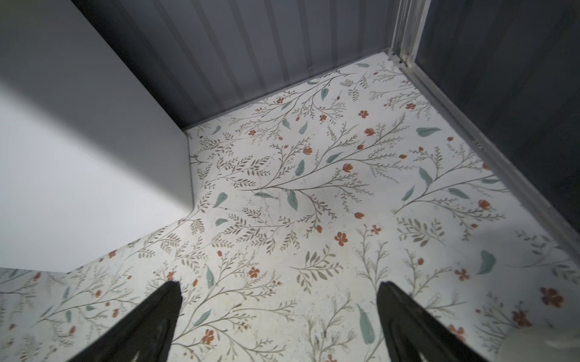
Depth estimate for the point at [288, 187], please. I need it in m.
0.333 m from the camera.
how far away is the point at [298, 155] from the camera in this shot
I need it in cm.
35.8 cm, roughly.
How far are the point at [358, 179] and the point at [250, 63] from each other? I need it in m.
Close to 0.314 m.
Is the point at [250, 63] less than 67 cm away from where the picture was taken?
yes
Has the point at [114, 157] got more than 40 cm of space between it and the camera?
no
